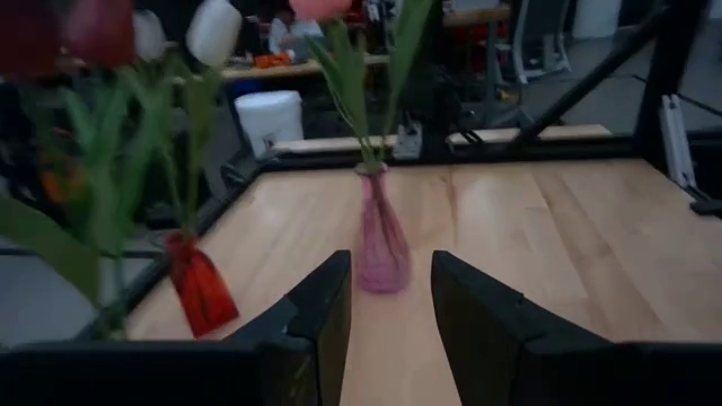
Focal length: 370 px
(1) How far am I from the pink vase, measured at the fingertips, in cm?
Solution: 29.3
